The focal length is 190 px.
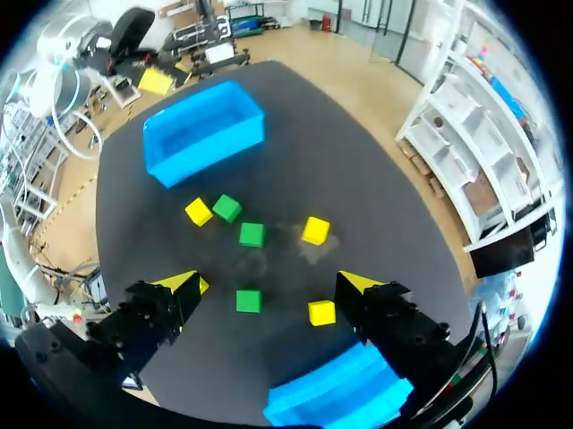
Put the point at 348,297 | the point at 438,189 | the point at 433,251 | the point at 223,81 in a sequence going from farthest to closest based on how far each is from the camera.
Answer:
the point at 438,189, the point at 223,81, the point at 433,251, the point at 348,297

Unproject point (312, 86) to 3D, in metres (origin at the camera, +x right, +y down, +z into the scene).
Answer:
(0.101, -0.343, 0.440)

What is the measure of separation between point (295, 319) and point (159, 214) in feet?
0.988

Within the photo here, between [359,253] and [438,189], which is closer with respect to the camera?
[359,253]

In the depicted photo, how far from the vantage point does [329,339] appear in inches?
8.78

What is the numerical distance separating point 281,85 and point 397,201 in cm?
41.5

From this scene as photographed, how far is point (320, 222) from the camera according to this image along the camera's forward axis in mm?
264

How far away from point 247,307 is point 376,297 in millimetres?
202

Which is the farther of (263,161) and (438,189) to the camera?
(438,189)

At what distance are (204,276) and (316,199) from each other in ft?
0.720

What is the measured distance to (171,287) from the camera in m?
0.073

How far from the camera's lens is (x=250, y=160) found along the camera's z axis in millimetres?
345

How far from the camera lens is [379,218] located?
29.0 cm

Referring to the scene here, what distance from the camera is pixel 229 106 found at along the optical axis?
1.340 feet

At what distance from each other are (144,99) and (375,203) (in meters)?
2.712

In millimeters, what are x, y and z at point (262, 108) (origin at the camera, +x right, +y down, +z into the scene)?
(-31, -237, 401)

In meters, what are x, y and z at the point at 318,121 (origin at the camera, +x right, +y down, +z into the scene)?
(0.094, -0.196, 0.381)

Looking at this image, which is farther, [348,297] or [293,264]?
[293,264]

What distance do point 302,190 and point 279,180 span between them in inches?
1.71

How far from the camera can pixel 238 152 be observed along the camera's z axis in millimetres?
353

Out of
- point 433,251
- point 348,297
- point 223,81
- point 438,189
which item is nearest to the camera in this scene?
point 348,297

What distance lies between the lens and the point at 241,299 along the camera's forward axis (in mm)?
229

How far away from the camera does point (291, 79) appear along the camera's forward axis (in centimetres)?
45.4
